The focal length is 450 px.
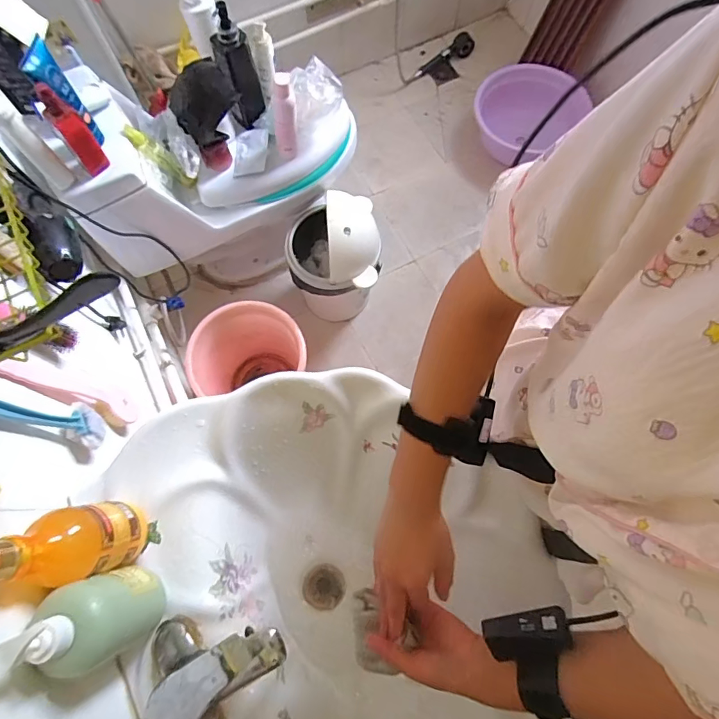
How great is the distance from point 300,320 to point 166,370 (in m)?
0.48

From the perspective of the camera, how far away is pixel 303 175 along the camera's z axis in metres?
1.21

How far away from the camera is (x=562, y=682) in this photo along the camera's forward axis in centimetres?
38.9

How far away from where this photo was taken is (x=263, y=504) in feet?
2.10

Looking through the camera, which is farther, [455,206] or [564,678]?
[455,206]

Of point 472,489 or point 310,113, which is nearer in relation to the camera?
point 472,489

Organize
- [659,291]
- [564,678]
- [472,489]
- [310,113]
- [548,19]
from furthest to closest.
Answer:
[548,19], [310,113], [472,489], [564,678], [659,291]

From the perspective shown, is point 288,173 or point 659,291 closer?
point 659,291

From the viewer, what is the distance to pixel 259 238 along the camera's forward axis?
1523 millimetres

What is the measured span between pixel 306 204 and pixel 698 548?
1.22m

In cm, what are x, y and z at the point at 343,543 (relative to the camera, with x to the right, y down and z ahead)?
(-2.4, 27.1, 65.7)

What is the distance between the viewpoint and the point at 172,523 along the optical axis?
527 millimetres

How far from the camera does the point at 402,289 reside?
5.112ft

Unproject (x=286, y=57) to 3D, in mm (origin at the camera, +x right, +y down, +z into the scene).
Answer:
(-294, -1197, 1816)

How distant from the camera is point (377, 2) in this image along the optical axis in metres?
1.73

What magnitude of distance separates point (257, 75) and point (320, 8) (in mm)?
826

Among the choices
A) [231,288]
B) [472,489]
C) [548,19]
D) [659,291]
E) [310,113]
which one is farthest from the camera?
[548,19]

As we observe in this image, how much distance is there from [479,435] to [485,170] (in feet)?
5.12

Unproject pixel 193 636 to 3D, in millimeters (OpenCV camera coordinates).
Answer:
(-181, 301, 478)

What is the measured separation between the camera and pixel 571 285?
0.896ft

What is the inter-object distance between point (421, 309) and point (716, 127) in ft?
4.52

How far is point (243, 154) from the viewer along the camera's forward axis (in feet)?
3.71

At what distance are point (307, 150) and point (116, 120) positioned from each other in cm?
43.8
